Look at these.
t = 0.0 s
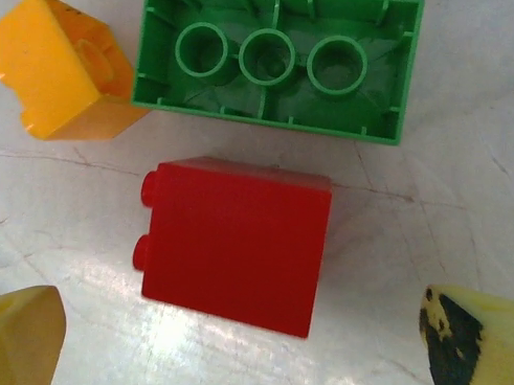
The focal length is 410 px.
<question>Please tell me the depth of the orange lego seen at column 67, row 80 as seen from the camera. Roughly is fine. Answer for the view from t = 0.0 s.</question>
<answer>I'd estimate 10 cm.</answer>
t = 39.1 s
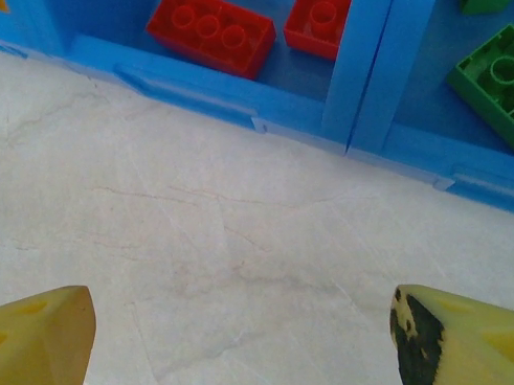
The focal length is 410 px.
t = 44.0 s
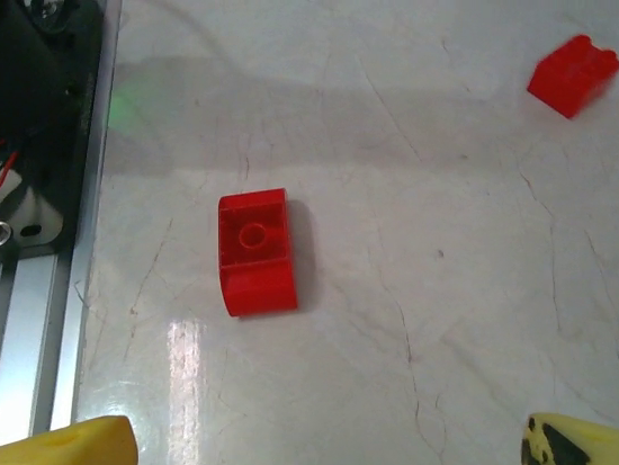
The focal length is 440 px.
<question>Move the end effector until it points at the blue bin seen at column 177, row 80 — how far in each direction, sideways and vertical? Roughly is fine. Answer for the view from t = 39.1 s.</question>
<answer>Move 3 cm left and 2 cm up.</answer>
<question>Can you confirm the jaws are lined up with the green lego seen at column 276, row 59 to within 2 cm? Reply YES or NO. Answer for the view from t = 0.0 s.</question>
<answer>NO</answer>
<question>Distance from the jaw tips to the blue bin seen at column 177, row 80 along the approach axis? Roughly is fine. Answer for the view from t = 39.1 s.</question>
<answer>11 cm from the fingertips.</answer>
